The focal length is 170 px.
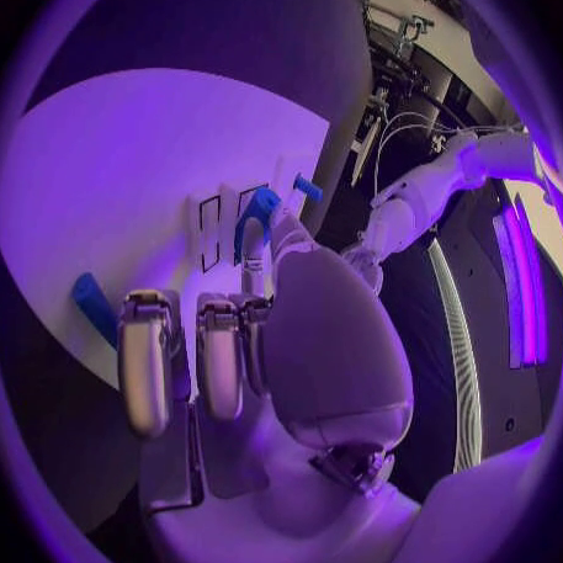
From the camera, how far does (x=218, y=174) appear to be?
0.114 metres

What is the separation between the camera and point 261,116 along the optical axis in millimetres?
118

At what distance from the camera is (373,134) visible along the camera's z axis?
1.076m

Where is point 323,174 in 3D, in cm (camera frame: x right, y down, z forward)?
(10.7, -21.7, 37.8)

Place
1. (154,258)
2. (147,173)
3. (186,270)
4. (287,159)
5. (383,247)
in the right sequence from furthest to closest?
(383,247), (287,159), (186,270), (154,258), (147,173)

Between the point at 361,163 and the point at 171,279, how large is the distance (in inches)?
64.05

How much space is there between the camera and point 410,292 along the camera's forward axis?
1396 mm

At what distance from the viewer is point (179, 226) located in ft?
0.341

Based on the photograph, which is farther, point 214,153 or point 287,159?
point 287,159

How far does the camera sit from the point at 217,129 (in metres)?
0.091

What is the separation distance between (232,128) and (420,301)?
2.007 metres

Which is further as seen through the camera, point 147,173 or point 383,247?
point 383,247

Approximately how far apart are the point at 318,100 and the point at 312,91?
30 millimetres

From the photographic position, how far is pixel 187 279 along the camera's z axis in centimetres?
13.8

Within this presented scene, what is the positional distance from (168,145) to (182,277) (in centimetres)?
8.8

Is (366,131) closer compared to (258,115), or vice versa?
(258,115)

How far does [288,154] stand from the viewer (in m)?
0.187

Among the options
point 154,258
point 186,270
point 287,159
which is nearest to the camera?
point 154,258

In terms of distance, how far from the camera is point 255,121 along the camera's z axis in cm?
11.5

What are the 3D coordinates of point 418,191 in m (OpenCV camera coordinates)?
(0.296, -0.153, 0.265)

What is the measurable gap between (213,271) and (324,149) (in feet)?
0.980

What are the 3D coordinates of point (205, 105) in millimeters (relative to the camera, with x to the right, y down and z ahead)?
(-47, -88, 74)

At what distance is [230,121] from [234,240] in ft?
0.276
